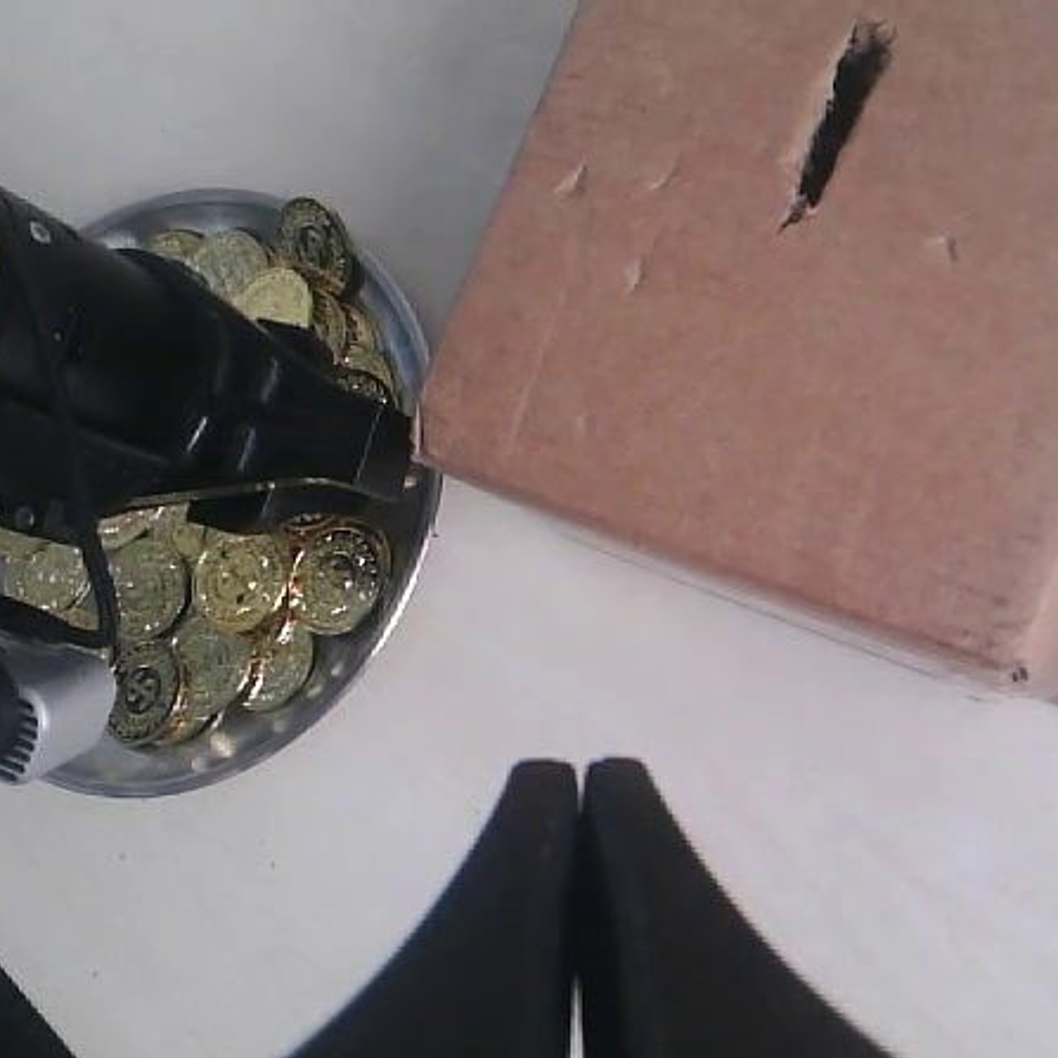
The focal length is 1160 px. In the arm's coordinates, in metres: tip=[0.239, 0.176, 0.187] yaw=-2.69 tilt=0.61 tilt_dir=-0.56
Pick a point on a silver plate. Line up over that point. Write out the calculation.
Silver plate: at (112, 770)
Where the gripper would land: (833, 758)
Error right in the picture ≈ -0.231 m
Error up in the picture ≈ -0.010 m
Picture right, in the arm's axes = (cos(yaw), sin(yaw)) = (cos(-2.69), sin(-2.69)) = (-0.900, -0.436)
Picture up, in the arm's axes = (-sin(yaw), cos(yaw)) = (0.436, -0.900)
Move = error right × picture right + error up × picture up = -0.231 × (-0.900, -0.436) + (-0.010) × (0.436, -0.900) = (0.204, 0.110) m
Goal = tip + move = (0.239, 0.176) + (0.204, 0.110) = (0.443, 0.286) m
Distance to move = √(0.204² + 0.110²) = 0.232 m
Already lined up (within 0.02 m)? 0.232 ≥ 0.02, so no
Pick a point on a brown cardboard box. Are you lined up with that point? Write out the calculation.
Brown cardboard box: at (865, 408)
Where the gripper would land: (833, 758)
Error right in the picture ≈ 0.019 m
Error up in the picture ≈ 0.072 m
Picture right, in the arm's axes = (cos(yaw), sin(yaw)) = (cos(-2.69), sin(-2.69)) = (-0.900, -0.436)
Picture up, in the arm's axes = (-sin(yaw), cos(yaw)) = (0.436, -0.900)
Move = error right × picture right + error up × picture up = 0.019 × (-0.900, -0.436) + 0.072 × (0.436, -0.900) = (0.014, -0.073) m
Goal = tip + move = (0.239, 0.176) + (0.014, -0.073) = (0.253, 0.103) m
Distance to move = √(0.014² + (-0.073)²) = 0.074 m
Lined up (within 0.02 m)? 0.074 ≥ 0.02, so no
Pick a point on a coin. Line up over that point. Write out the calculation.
Coin: at (242, 569)
Where the gripper would land: (833, 758)
Error right in the picture ≈ -0.186 m
Error up in the picture ≈ 0.055 m
Picture right, in the arm's axes = (cos(yaw), sin(yaw)) = (cos(-2.69), sin(-2.69)) = (-0.900, -0.436)
Picture up, in the arm's axes = (-sin(yaw), cos(yaw)) = (0.436, -0.900)
Move = error right × picture right + error up × picture up = -0.186 × (-0.900, -0.436) + 0.055 × (0.436, -0.900) = (0.191, 0.032) m
Goal = tip + move = (0.239, 0.176) + (0.191, 0.032) = (0.430, 0.208) m
Distance to move = √(0.191² + 0.032²) = 0.194 m
Already lined up (within 0.02 m)? 0.194 ≥ 0.02, so no
